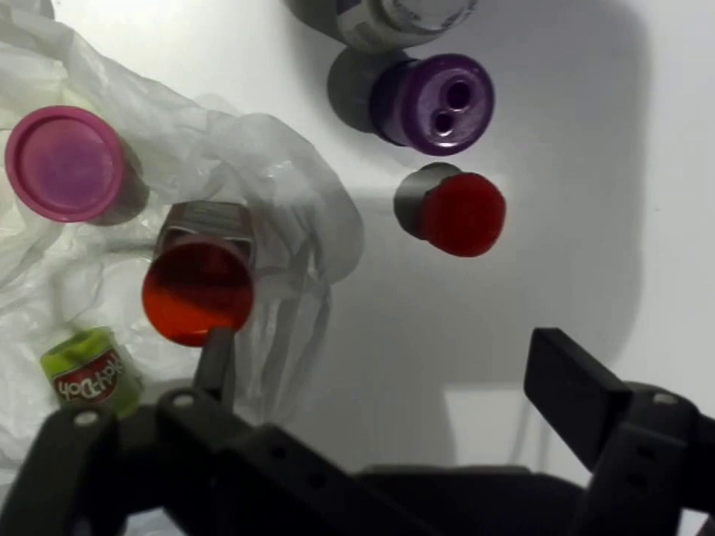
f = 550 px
Q: Of the purple cup and the red ball, which one is farther from the camera?
A: That's the red ball.
Q: How far does the pink-lidded jar at column 64, row 164 sit from the red ball at column 462, row 214? Roughly is fine.
A: My estimate is 20 centimetres.
Q: From the camera, how far is the pink-lidded jar? Roughly is fine.
A: I'd say 24 centimetres.
Q: Tell me if the red ball would slide into a 2 centimetres opening without touching the sides. Reply YES or NO.
A: NO
Q: Compared to 10 centimetres, is the pink-lidded jar wider? Reply YES or NO.
A: NO
